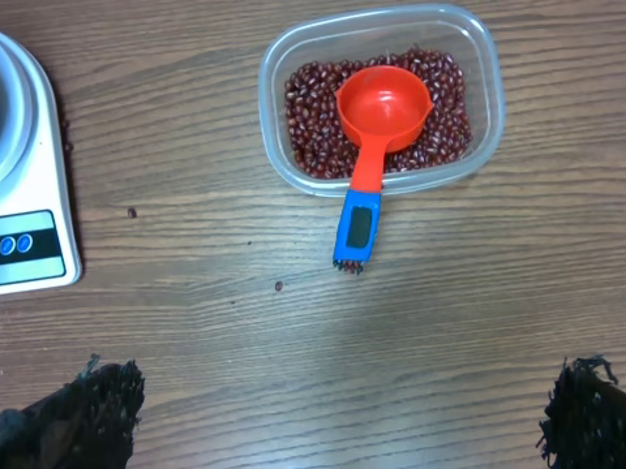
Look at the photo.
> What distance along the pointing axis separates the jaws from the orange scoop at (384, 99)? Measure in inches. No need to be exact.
10 in
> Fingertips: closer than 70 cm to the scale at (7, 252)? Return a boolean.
true
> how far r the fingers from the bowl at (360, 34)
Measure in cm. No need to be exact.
26 cm
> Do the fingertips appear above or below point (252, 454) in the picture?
above
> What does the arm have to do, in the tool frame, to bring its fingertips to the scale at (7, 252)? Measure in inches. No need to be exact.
11 in left; 3 in down; 9 in forward
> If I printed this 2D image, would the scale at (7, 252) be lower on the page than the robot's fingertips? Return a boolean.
false
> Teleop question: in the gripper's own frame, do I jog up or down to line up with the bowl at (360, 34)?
up
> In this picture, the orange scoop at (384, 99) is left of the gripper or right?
right
